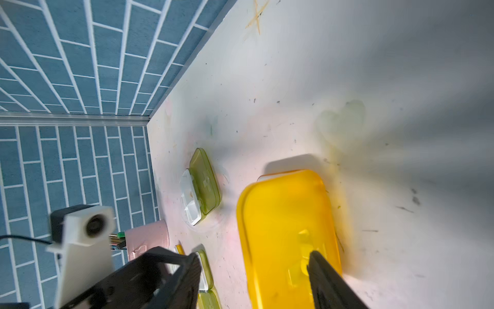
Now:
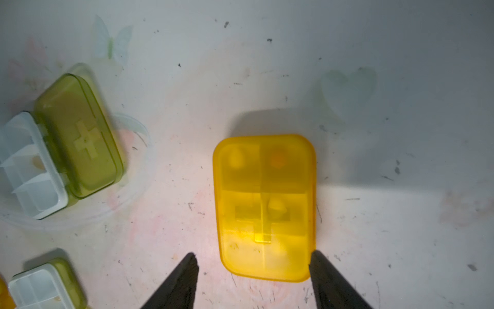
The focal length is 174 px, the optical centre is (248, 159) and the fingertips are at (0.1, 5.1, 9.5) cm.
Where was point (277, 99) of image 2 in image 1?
[289, 142]
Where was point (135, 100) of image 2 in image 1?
[221, 156]
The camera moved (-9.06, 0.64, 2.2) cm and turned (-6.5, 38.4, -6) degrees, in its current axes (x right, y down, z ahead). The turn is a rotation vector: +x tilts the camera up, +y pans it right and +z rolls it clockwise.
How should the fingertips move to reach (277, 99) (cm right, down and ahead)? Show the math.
Match in image 1: (289, 142)
Lens distortion: small
Corrected for the turn = (289, 142) rotated by (6.5, -38.4, 6) degrees = (169, 117)
Parallax in x = 169 − 277 = -108 px
Pixels from centre = 169 − 248 = -79 px
Depth = (focal length × move right − pixels from centre × move ahead) / parallax = (174 × (-9.06) − (-79) × 2.2) / (-108) = (-1576.44 − (-173.8)) / (-108) = -1402.64 / (-108) = 13.0 cm
Right of the camera ≈ 2.2 cm
Down from the camera ≈ -4.2 cm
Offset = (right, down, depth) − fingertips = (2.2, -4.2, 13.0) − (0.1, 5.1, 9.5) = (2.1, -9.3, 3.5) cm
Between the fingers? no
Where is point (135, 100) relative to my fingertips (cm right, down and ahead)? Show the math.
Match in image 1: (221, 156)
Lens distortion: small
Corrected for the turn = (221, 156) rotated by (6.5, -38.4, 6) degrees = (61, 117)
Parallax in x = 61 − 135 = -74 px
Pixels from centre = 61 − 248 = -187 px
Depth = (focal length × move right − pixels from centre × move ahead) / parallax = (174 × (-9.06) − (-187) × 2.2) / (-74) = (-1576.44 − (-411.4)) / (-74) = -1165.04 / (-74) = 15.7 cm
Right of the camera ≈ -10.2 cm
Down from the camera ≈ -5.1 cm
Offset = (right, down, depth) − fingertips = (-10.2, -5.1, 15.7) − (0.1, 5.1, 9.5) = (-10.3, -10.2, 6.2) cm
Between the fingers? no
